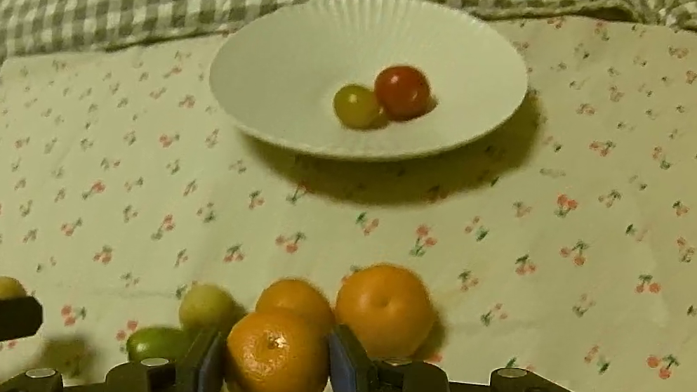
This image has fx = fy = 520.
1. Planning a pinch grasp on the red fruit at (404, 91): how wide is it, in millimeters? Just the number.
35
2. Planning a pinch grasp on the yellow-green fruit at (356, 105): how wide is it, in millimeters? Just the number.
27
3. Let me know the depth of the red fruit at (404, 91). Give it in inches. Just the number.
12.6
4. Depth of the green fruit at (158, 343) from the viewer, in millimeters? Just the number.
217
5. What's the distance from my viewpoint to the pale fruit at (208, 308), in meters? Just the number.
0.234
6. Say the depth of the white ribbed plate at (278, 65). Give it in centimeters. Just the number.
37.1
